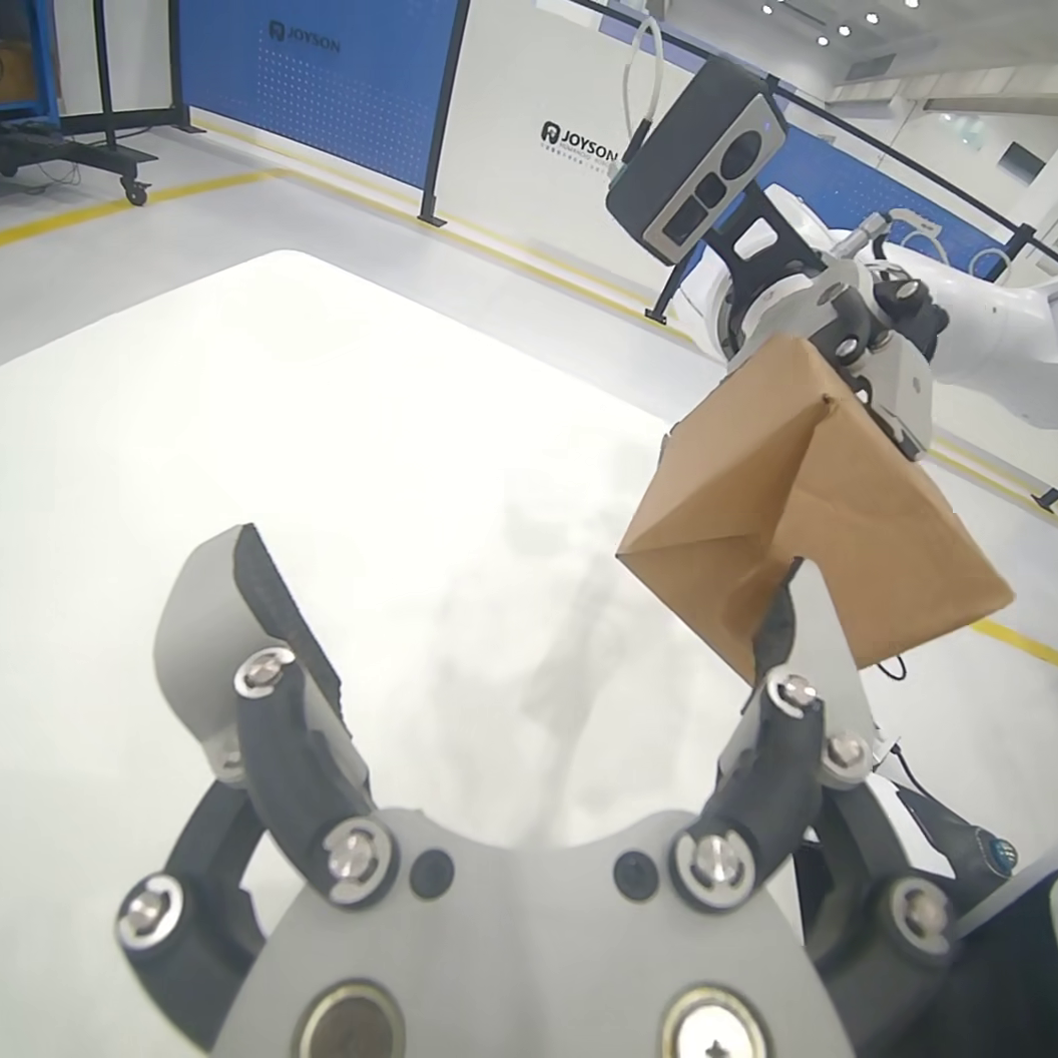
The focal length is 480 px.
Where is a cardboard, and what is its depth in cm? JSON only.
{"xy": [779, 468], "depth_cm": 13.6}
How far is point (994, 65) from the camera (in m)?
3.173
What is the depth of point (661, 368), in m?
2.344
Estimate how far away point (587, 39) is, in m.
2.009
